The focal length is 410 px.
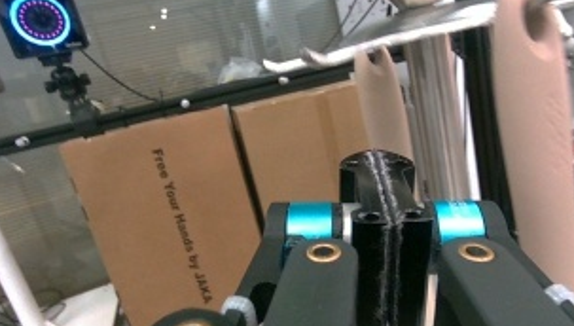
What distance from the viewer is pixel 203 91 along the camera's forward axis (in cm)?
102.4

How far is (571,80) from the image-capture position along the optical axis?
2497 mm

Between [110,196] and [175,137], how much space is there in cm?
33.4

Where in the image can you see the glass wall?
[167,21]

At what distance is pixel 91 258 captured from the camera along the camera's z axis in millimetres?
2477

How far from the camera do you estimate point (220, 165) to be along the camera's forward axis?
1771 mm

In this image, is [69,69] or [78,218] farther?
[78,218]

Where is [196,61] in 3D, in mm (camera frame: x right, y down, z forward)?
(-534, -606, 2545)

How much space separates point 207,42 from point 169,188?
3.820ft

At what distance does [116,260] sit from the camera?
1731 mm

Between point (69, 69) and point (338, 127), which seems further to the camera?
point (338, 127)

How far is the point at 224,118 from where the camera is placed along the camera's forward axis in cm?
175.6

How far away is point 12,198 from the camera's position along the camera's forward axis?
2328mm

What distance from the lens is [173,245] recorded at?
5.825 ft

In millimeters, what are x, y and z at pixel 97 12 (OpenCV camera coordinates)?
(-1015, -815, 2357)

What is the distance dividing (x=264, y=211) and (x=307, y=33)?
138.7cm

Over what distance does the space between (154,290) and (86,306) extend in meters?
0.672
